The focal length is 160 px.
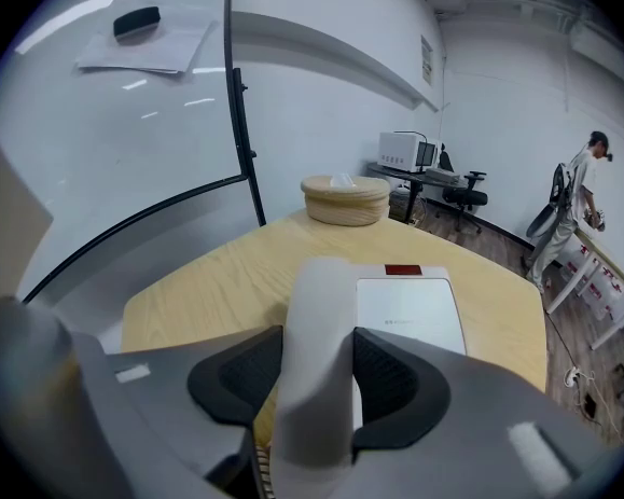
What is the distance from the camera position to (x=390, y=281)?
0.474ft

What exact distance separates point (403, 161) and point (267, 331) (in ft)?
4.013

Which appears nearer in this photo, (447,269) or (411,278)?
(411,278)

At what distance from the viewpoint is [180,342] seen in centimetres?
17.1

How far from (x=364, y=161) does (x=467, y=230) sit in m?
1.869

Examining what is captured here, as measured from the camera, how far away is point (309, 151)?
0.895m

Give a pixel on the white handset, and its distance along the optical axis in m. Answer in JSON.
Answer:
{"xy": [323, 305], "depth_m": 0.106}

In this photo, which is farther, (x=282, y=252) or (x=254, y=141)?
(x=254, y=141)

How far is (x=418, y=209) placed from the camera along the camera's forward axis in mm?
1745

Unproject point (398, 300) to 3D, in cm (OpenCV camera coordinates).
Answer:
(7.8, 4.6, 13.2)

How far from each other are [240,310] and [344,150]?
1.198 metres

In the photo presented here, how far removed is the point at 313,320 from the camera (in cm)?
10.2

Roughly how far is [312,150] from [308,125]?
146mm

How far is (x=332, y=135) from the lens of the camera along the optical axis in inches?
36.86

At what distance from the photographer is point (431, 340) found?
0.378 feet

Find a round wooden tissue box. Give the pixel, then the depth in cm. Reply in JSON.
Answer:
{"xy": [346, 199], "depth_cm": 31.9}

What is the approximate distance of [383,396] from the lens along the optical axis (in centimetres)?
5.7

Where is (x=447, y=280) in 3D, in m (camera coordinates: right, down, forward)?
(0.142, 0.032, 0.138)

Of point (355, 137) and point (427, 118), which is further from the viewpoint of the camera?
point (427, 118)
